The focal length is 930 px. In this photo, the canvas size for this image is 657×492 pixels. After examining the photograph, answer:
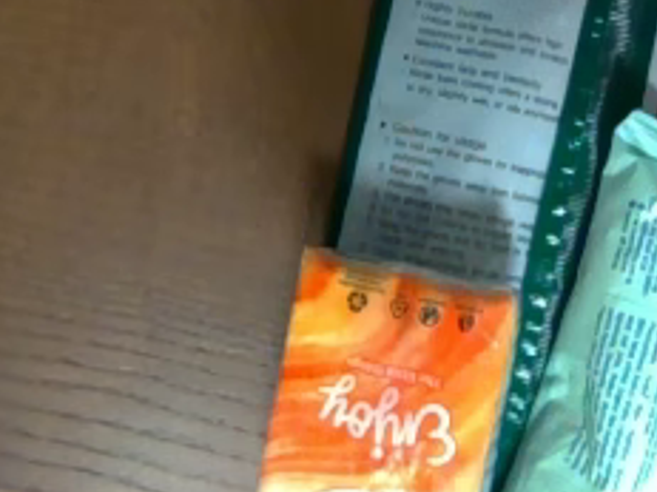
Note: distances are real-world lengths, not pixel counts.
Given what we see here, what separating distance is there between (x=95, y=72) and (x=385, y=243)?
0.091 metres

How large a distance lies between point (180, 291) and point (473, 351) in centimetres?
8.7

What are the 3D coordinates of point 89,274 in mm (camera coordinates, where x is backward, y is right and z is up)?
(-254, -63, -7)

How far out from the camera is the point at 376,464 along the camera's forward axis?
209 millimetres

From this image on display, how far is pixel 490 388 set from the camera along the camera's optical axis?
0.205m

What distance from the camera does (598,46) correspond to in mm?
234

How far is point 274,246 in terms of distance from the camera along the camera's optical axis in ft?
0.825

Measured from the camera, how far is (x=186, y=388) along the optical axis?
254 mm

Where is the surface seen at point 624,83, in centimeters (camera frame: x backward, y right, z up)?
(-23.4, 7.7, 4.2)

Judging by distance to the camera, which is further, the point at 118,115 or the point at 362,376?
the point at 118,115

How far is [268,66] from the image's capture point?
24.9cm

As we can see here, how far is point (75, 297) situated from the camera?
0.833 ft

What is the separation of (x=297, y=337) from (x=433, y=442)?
0.038 metres

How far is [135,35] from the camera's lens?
250 mm

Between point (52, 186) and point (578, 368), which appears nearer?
point (578, 368)

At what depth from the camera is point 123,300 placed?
25.3 cm

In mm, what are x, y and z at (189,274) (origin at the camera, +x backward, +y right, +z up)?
(-253, -37, -7)

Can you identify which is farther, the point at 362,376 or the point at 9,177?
the point at 9,177

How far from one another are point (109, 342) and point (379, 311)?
8.3 cm

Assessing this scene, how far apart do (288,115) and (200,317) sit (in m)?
0.059

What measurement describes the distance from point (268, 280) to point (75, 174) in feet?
0.193
